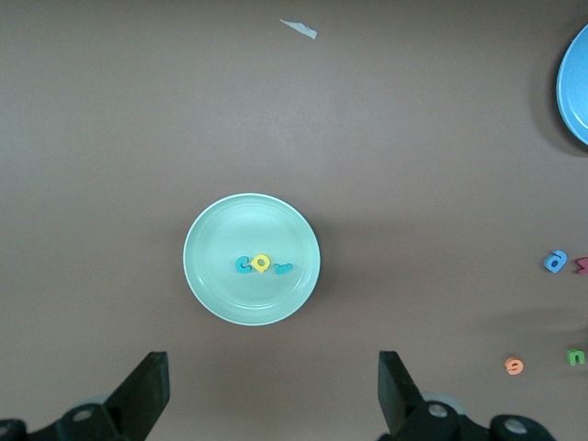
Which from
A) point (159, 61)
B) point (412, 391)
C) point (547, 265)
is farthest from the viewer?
point (547, 265)

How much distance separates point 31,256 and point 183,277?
23.3 cm

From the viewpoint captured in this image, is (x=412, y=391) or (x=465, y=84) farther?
(x=465, y=84)

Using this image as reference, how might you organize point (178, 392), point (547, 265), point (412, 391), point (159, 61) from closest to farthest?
point (412, 391) → point (159, 61) → point (547, 265) → point (178, 392)

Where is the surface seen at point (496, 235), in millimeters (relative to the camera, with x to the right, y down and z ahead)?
(303, 17, 536)

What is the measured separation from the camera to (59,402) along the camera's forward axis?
22.74 inches

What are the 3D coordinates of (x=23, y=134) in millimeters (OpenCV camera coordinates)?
(-395, -130, 510)

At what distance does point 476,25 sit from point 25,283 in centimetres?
76.5

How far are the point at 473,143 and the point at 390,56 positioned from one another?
0.17 meters

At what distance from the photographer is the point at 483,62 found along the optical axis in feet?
1.63

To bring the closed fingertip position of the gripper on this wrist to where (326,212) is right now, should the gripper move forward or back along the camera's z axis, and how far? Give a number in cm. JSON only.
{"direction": "forward", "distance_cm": 36.5}

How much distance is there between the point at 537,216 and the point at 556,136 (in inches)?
4.66

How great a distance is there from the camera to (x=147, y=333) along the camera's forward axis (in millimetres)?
560

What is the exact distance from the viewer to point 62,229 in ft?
1.75

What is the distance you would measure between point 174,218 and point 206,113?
160mm

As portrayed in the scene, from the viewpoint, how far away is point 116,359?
0.57 meters

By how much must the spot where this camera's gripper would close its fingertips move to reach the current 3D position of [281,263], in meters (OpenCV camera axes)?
(-0.013, -0.004, 0.371)

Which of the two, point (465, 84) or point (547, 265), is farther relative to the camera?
point (547, 265)

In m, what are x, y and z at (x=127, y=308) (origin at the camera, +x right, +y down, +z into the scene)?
(-0.265, 0.131, 0.552)

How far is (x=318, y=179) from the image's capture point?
522 millimetres

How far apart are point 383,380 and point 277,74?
1.483 feet

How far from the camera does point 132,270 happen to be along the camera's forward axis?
1.782 feet

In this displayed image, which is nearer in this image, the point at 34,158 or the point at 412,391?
the point at 412,391

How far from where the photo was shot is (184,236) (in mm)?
535

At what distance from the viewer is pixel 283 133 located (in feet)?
1.68

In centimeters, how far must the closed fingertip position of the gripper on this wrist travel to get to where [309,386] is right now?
45.7

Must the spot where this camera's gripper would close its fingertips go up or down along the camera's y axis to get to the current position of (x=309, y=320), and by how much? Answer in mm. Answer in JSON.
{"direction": "down", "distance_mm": 87}
